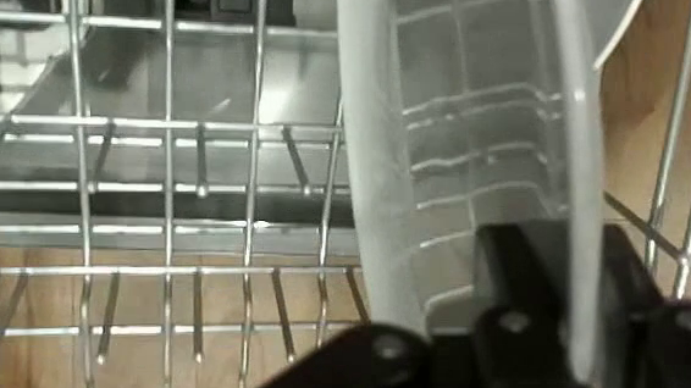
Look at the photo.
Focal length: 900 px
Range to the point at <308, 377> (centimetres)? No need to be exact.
The point at <308, 377> sits about 11 centimetres away.
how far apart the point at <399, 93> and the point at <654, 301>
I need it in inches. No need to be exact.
roughly 6 inches
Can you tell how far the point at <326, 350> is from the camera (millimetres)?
121 millimetres.
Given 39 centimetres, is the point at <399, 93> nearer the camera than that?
Yes
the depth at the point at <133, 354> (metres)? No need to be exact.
Around 1.16 metres.
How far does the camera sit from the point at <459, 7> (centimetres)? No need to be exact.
It's about 21 centimetres away.
